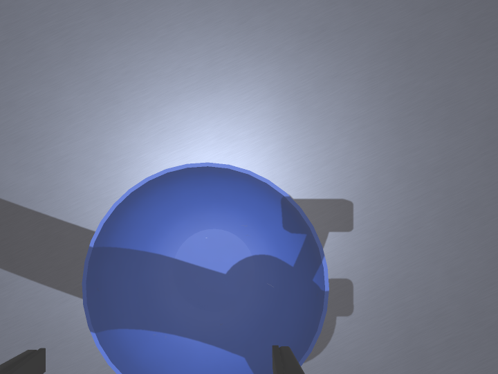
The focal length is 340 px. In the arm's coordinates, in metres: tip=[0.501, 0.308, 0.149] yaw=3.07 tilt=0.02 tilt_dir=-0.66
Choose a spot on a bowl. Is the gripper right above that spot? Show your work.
Bowl: at (204, 275)
Spot straight below the gripper: (213, 266)
Error right in the image ≈ -0.008 m
Error up in the image ≈ -0.009 m
Image right, in the arm's axes = (cos(yaw), sin(yaw)) = (cos(3.07), sin(3.07)) = (-0.997, 0.072)
Image up, in the arm's axes = (-sin(yaw), cos(yaw)) = (-0.072, -0.997)
Move = error right · image right + error up · image up = -0.008 · (-0.997, 0.072) + (-0.009) · (-0.072, -0.997) = (0.009, 0.008) m
New position = tip + move = (0.501, 0.308) + (0.009, 0.008) = (0.510, 0.316) m
Length of the move = √(0.009² + 0.008²) = 0.012 m
Lined up (within 0.02 m)? 0.012 < 0.02, so yes
